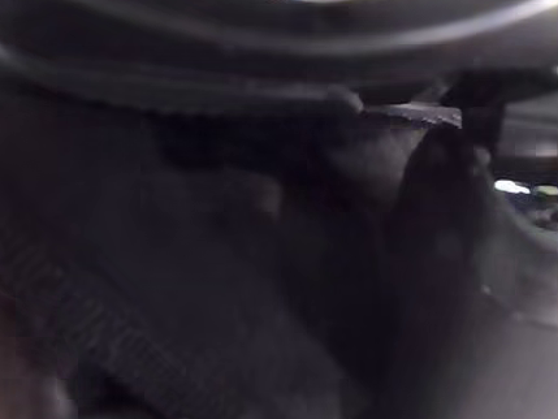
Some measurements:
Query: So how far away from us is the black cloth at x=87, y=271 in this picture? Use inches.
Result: 2.7in.
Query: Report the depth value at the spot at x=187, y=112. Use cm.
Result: 7.5cm.
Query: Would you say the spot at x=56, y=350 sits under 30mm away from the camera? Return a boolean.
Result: False
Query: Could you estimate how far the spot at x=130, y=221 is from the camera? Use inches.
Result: 2.8in.
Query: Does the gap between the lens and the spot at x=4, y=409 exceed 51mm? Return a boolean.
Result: True
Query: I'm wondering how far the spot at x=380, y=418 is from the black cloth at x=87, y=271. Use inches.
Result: 2.6in.
